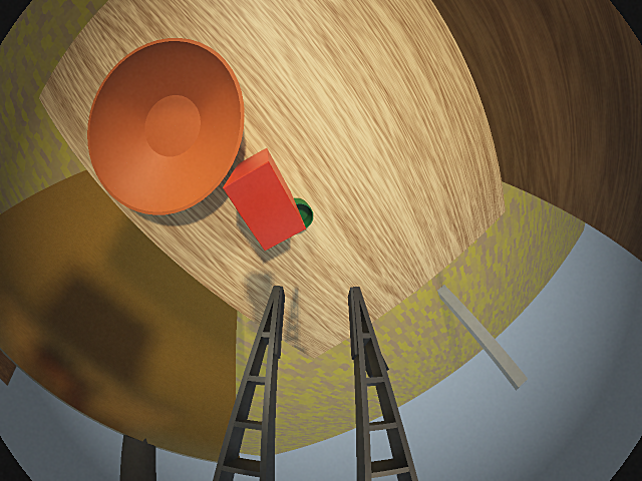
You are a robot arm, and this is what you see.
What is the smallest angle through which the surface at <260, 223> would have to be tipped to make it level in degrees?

0

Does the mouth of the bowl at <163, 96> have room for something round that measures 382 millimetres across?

No.

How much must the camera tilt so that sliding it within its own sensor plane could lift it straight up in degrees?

59

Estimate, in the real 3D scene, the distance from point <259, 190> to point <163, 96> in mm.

211

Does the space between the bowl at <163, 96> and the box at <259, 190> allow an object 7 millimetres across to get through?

No.

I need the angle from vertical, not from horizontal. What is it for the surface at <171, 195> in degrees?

45

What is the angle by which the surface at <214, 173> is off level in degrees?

49

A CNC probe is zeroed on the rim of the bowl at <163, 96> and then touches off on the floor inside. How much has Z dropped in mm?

54

